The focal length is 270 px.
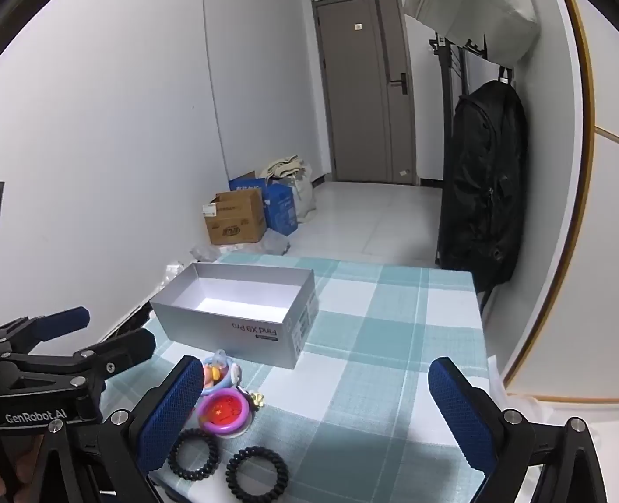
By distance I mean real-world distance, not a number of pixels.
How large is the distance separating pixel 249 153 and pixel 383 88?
1.432m

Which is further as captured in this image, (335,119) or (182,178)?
(335,119)

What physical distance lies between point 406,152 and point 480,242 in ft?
7.016

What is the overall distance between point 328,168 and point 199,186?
1681mm

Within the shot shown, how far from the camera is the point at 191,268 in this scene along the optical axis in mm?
357

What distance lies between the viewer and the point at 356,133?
2.410 meters

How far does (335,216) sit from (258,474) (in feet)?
5.726

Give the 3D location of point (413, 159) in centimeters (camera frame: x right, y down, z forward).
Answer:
(95.0, -87.7, 229.0)

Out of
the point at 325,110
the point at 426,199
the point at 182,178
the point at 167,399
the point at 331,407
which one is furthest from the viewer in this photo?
the point at 325,110

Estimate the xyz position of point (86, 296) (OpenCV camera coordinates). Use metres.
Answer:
(-0.857, 0.140, 0.758)

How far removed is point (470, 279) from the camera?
13.53 inches

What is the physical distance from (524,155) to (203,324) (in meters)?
0.583

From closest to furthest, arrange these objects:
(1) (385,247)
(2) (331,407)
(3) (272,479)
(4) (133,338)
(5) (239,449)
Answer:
(4) (133,338)
(3) (272,479)
(5) (239,449)
(2) (331,407)
(1) (385,247)

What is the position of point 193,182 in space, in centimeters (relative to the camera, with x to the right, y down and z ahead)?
(-57.6, -35.4, 123.5)

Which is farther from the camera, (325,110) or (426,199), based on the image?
(325,110)

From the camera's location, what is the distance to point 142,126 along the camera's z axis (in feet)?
2.949

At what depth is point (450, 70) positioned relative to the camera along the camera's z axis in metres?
0.742

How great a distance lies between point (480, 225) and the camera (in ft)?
1.433

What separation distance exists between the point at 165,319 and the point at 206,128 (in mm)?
1263

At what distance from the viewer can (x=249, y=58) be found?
1.413 metres

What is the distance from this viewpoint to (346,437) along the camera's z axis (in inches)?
7.04

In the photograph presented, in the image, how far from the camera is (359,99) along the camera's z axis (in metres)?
2.226

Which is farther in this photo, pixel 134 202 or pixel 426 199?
pixel 426 199
